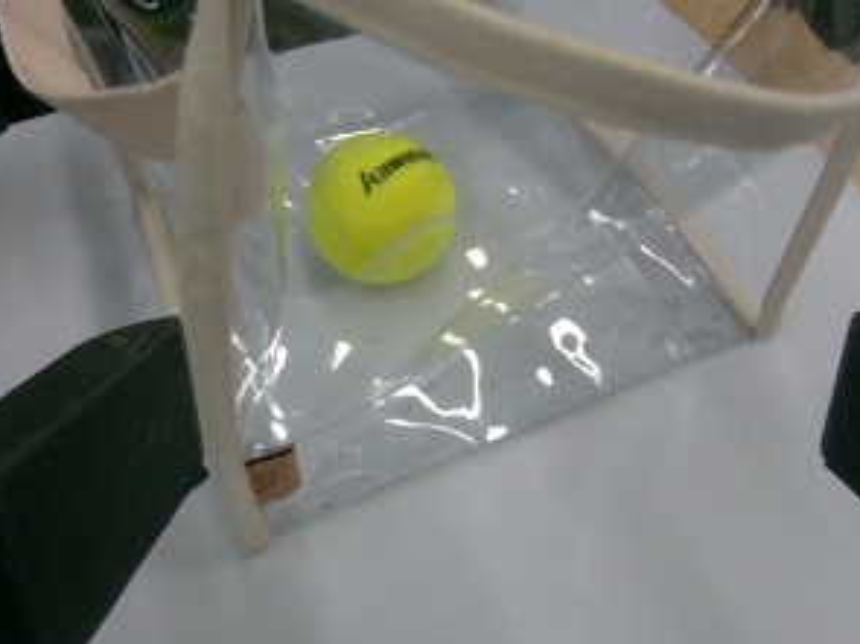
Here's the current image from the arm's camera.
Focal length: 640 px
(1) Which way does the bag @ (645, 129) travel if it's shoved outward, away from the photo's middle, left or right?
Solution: right
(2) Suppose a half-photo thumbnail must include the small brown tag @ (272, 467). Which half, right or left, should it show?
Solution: left
